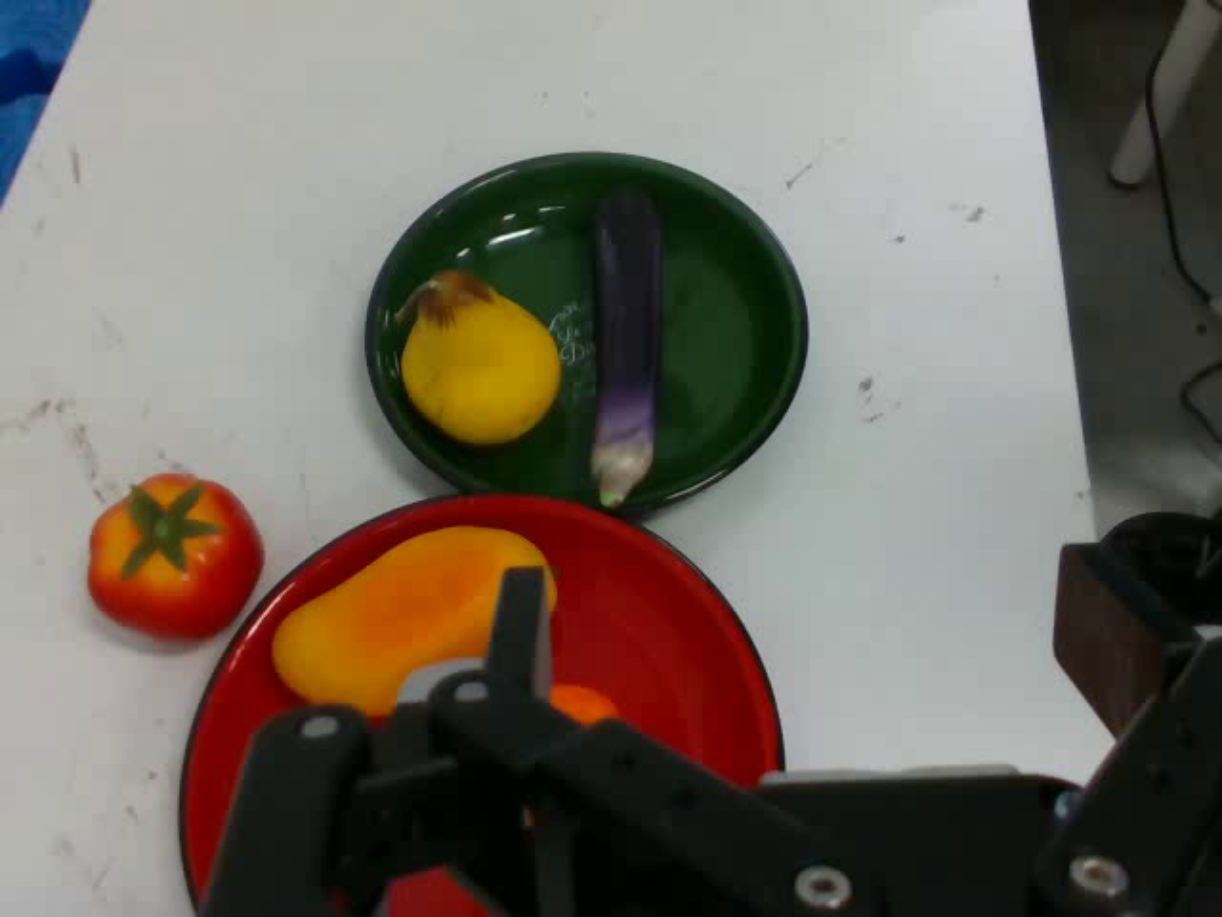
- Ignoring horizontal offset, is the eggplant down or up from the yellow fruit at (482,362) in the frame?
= up
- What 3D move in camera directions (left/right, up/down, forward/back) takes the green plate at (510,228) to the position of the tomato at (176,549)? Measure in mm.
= left by 126, down by 165, back by 151
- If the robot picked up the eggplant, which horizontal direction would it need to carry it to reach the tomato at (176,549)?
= left
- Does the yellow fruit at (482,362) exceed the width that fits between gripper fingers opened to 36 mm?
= yes
